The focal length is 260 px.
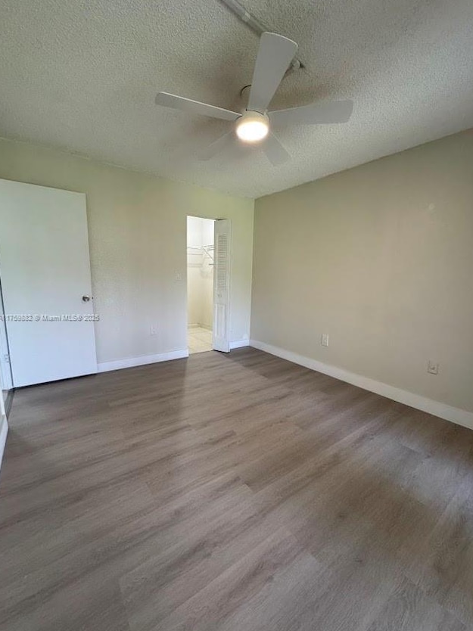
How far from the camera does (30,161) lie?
2647 millimetres

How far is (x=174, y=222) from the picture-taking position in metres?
3.56

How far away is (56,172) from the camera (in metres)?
2.78

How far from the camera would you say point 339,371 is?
3203mm

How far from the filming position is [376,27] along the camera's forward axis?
4.24ft

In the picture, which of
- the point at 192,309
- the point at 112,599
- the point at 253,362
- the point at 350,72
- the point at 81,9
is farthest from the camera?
the point at 192,309

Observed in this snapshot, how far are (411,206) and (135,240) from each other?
3.03 meters

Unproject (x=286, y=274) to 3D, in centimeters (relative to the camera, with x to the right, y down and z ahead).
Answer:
(72, -59, 383)

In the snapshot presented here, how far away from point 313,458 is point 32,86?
313 centimetres

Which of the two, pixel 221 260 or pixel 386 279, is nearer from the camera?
pixel 386 279

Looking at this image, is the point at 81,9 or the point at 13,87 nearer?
the point at 81,9

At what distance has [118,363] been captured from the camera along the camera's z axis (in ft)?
11.1

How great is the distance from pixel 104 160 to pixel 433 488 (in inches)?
160

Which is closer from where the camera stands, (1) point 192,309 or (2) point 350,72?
(2) point 350,72

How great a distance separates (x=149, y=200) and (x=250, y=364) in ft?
8.26

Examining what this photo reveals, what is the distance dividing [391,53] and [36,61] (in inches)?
78.3

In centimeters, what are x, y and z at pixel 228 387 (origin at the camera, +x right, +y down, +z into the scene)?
(-9, 80, 291)

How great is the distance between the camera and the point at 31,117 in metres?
2.12

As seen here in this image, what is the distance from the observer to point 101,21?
4.25ft

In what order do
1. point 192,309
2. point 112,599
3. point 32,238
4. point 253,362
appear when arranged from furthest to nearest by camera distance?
point 192,309
point 253,362
point 32,238
point 112,599

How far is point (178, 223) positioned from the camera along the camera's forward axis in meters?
3.58

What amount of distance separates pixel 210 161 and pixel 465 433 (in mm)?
3455

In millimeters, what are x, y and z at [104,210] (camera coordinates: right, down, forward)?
(-1532, -1215, 3085)
